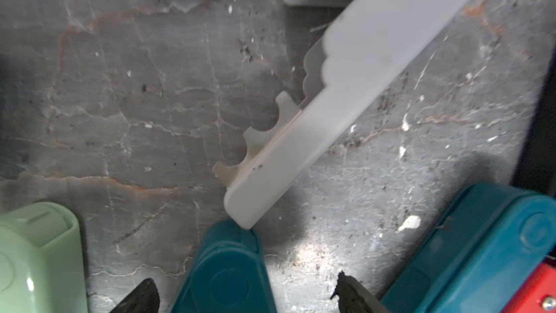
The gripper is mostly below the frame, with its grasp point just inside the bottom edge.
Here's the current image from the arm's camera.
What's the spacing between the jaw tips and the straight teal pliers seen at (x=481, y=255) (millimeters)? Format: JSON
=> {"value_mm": 105}
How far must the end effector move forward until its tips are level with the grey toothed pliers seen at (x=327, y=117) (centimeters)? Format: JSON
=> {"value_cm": 2.0}
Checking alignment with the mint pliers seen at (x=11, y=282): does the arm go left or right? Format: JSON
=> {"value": "left"}
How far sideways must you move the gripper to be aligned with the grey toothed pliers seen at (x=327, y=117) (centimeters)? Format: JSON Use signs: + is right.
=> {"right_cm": 2.9}
